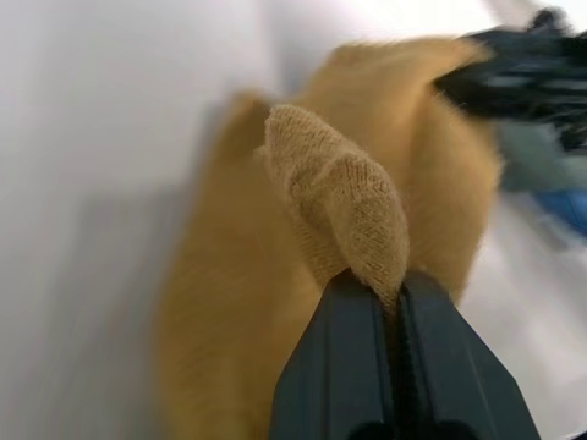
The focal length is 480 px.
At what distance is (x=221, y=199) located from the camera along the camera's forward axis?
0.17 m

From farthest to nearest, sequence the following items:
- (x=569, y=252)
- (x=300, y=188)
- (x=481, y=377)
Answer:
(x=569, y=252), (x=300, y=188), (x=481, y=377)

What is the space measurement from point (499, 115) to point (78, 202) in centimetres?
16.0

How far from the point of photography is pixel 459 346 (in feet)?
0.22

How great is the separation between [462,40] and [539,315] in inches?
5.93

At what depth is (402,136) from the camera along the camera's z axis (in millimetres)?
140

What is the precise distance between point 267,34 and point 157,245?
14.0 cm

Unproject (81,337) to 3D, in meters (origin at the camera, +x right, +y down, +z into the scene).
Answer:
(-0.055, 0.031, 0.126)

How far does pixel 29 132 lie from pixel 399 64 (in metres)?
0.12

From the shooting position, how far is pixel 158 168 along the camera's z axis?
0.17 meters

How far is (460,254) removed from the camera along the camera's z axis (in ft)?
0.39

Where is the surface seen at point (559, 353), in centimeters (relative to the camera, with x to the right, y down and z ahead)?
(13.9, 7.0, 23.6)

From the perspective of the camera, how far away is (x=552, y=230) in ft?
0.99

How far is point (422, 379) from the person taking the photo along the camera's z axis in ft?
0.21

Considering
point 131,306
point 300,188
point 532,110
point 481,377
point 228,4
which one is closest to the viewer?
point 481,377

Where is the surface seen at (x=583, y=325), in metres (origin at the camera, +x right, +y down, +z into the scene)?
(0.169, 0.061, 0.262)

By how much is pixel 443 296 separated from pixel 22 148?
130 millimetres

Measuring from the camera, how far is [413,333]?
7.0 cm

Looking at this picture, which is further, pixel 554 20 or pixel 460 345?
pixel 554 20

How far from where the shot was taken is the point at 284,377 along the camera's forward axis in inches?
2.52

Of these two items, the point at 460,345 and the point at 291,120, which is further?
the point at 291,120

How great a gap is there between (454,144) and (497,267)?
0.438ft
